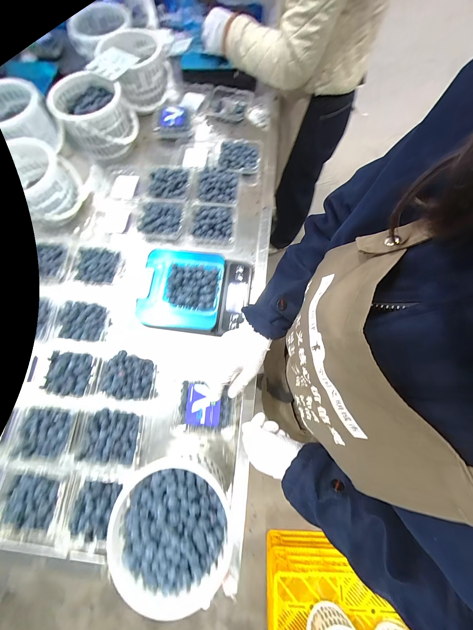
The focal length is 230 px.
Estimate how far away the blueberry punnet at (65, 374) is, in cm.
48.6
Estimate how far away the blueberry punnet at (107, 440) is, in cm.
45.5
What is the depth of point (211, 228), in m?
0.578
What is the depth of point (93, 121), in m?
0.596
